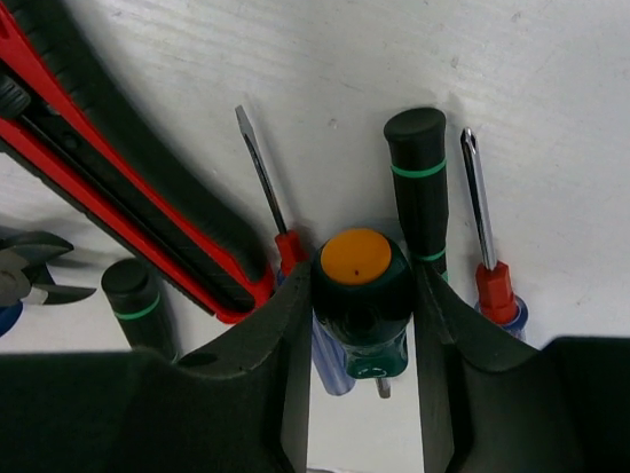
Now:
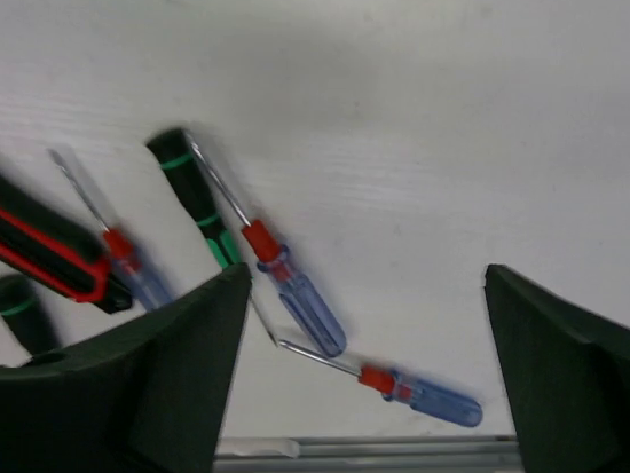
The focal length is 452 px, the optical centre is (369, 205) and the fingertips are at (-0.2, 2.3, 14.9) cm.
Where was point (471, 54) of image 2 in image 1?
out of view
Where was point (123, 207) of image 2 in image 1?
[310, 204]
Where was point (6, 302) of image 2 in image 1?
[129, 306]
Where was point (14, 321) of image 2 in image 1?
[133, 325]
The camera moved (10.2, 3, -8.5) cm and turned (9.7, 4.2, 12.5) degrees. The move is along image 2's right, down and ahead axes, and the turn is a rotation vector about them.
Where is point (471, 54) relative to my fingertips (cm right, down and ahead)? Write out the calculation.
Match in image 1: out of view, so can't triangulate
Depth ≈ 23.6 cm
Right of the camera = (x − centre x) × depth ÷ focal length = (471 − 369) × 23.6 ÷ 452 = 5.3 cm
Down from the camera = (y − centre y) × depth ÷ focal length = (54 − 205) × 23.6 ÷ 452 = -7.9 cm
Offset = (right, down, depth) − fingertips = (5.3, -7.9, 23.6) − (-0.2, 2.3, 14.9) = (5.5, -10.2, 8.7) cm
Between the fingers? no
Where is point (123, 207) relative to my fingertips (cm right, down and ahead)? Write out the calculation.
Match in image 1: (310, 204)
Lens distortion: small
Without the rotation = (310, 204) rotated by (-9.7, -4.2, -12.5) degrees = (285, 298)
Parallax in x = 285 − 123 = 162 px
Pixels from centre = 285 − 369 = -84 px
Depth = (focal length × move right − pixels from centre × move ahead) ÷ parallax = (452 × 10.2 − (-84) × (-8.5)) ÷ 162 = (4610.4 − 714) ÷ 162 = 3896.4 ÷ 162 = 24.1 cm
Right of the camera ≈ -13.3 cm
Down from the camera ≈ 0.1 cm
Offset = (right, down, depth) − fingertips = (-13.3, 0.1, 24.1) − (-0.2, 2.3, 14.9) = (-13.1, -2.2, 9.2) cm
Between the fingers? no
